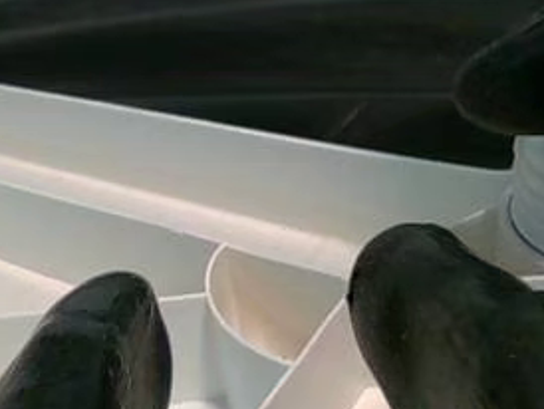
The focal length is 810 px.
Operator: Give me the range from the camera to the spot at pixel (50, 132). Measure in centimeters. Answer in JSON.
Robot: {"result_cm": 26.9}
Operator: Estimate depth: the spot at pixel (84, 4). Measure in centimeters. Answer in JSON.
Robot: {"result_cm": 41.6}
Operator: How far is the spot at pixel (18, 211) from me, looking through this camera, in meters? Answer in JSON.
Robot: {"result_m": 0.225}
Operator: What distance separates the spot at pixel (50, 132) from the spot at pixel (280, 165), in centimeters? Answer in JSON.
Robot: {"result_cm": 9.0}
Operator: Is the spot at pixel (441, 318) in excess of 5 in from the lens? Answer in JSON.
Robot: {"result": false}
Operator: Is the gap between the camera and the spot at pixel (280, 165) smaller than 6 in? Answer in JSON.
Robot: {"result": false}
